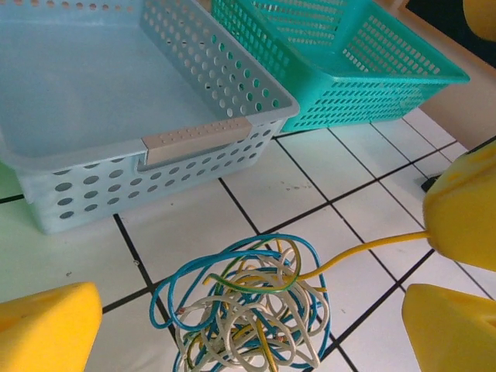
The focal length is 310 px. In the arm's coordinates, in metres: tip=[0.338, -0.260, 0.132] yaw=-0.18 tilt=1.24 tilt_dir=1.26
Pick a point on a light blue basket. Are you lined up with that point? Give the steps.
Light blue basket: at (116, 93)
Going straight down, the gripper lands: below the image
Gap right in the image ≈ -0.104 m
Gap up in the image ≈ 0.242 m
Image right, in the arm's axes = (cos(yaw), sin(yaw)) = (cos(-0.18), sin(-0.18)) = (0.984, -0.179)
Image up, in the arm's axes = (-sin(yaw), cos(yaw)) = (0.179, 0.984)
Move = gap right * image right + gap up * image up = -0.104 * (0.984, -0.179) + 0.242 * (0.179, 0.984) = (-0.059, 0.257) m
Target = tip + move = (0.338, -0.260) + (-0.059, 0.257) = (0.279, -0.003) m
Length of the move = sqrt((-0.059)^2 + 0.257^2) = 0.264 m
Lined up (within 0.02 m)? 0.264 >= 0.02, so no
